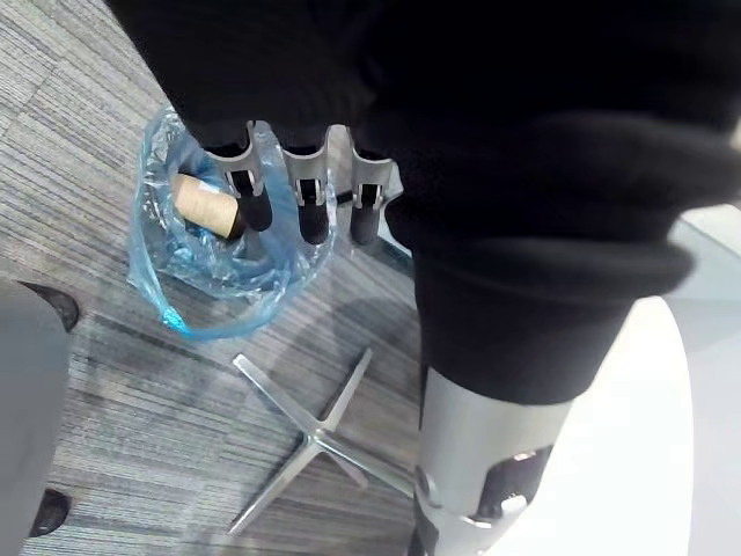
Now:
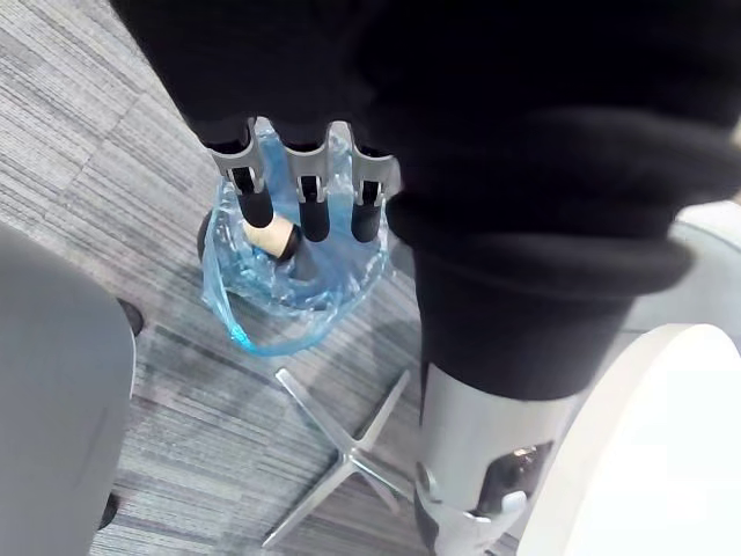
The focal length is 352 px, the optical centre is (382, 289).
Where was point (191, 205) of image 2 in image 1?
[125, 183]
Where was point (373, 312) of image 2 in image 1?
[333, 292]
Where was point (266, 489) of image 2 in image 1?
[230, 476]
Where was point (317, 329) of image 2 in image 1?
[265, 309]
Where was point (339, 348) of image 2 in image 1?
[299, 330]
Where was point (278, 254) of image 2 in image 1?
[226, 234]
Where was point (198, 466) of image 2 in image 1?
[154, 459]
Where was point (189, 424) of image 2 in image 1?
[141, 417]
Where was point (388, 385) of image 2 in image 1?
[351, 364]
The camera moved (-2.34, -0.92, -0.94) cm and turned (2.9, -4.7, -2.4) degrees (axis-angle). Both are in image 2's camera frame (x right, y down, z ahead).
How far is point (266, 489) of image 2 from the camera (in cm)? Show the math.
Match in image 1: (230, 476)
Lens distortion: small
Without the rotation = (230, 476) rotated by (-2.9, 4.7, 2.4) degrees = (252, 487)
Shift in x = 252 − 266 = -14 px
Pixels from centre = 252 − 382 = -130 px
Depth = (focal length × move right − pixels from centre × move ahead) ÷ shift = (352 × (-2.34) − (-130) × (-0.94)) ÷ (-14) = (-823.68 − 122.2) ÷ (-14) = -945.88 ÷ (-14) = 67.6 cm
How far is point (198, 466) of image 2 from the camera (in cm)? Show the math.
Match in image 1: (154, 459)
Lens distortion: small
Without the rotation = (154, 459) rotated by (-2.9, 4.7, 2.4) degrees = (181, 464)
Shift in x = 181 − 198 = -17 px
Pixels from centre = 181 − 382 = -201 px
Depth = (focal length × move right − pixels from centre × move ahead) ÷ shift = (352 × (-2.34) − (-201) × (-0.94)) ÷ (-17) = (-823.68 − 188.94) ÷ (-17) = -1012.62 ÷ (-17) = 59.6 cm
